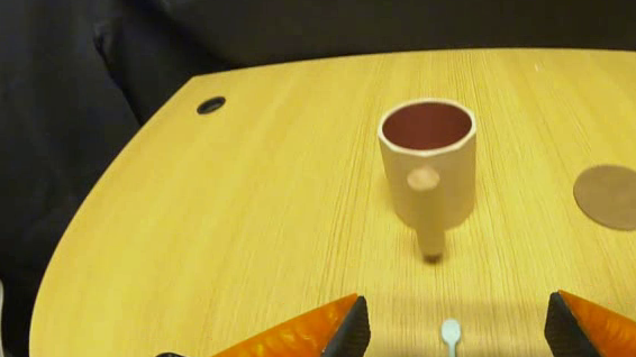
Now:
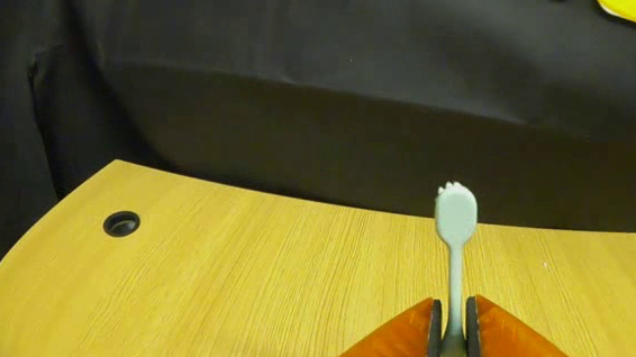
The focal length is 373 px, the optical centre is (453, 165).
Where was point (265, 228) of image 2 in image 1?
[324, 75]
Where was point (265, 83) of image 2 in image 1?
out of view
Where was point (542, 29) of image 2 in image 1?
out of view
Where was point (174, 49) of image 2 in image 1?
out of view
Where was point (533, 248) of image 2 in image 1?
[528, 60]
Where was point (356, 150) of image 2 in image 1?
[379, 9]
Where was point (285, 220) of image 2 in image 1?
[338, 68]
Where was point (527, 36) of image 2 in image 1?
out of view
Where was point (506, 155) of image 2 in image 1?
out of view
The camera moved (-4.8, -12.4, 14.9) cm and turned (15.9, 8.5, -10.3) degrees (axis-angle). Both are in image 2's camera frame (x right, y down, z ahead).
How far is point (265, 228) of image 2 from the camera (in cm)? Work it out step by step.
Match in image 1: (324, 75)
Lens distortion: too large to triangulate
Depth: about 35.4 cm
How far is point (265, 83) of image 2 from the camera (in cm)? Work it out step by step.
Match in image 1: out of view, so can't triangulate
Depth: about 34.4 cm
